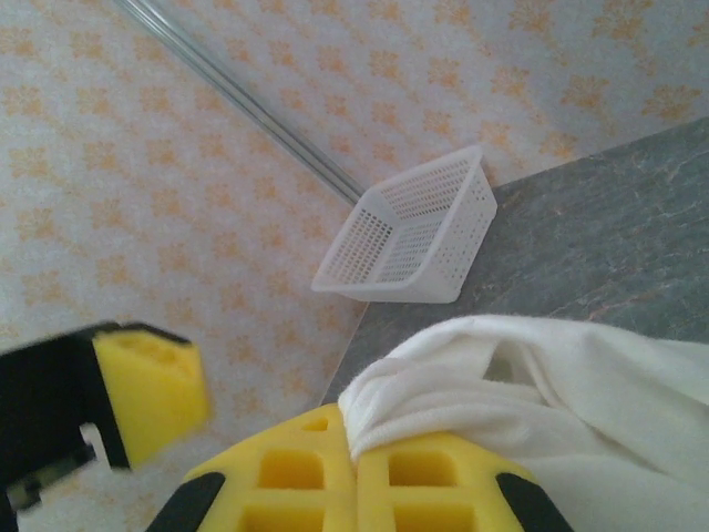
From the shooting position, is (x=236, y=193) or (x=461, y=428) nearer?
(x=461, y=428)

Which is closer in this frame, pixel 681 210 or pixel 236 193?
pixel 681 210

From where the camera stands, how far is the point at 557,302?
506mm

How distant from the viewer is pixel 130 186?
711 mm

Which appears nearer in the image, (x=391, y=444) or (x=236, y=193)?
(x=391, y=444)

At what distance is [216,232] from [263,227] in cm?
9.0

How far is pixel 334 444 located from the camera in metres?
0.073

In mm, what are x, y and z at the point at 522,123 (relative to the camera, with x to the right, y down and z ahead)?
(239, -203, 629)

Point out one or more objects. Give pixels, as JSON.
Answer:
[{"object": "shirt", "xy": [533, 388]}]

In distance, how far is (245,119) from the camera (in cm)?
84.2

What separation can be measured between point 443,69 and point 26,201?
63.7 centimetres

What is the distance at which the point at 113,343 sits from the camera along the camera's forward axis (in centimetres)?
17.2

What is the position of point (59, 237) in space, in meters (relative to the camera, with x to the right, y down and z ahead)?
(-0.452, -0.037, 0.647)

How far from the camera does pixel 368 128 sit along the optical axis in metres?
0.782

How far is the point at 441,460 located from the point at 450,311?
0.589 meters

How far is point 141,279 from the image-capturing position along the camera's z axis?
70.4 cm

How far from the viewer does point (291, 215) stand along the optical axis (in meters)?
0.875

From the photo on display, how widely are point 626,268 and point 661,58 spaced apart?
0.240 metres
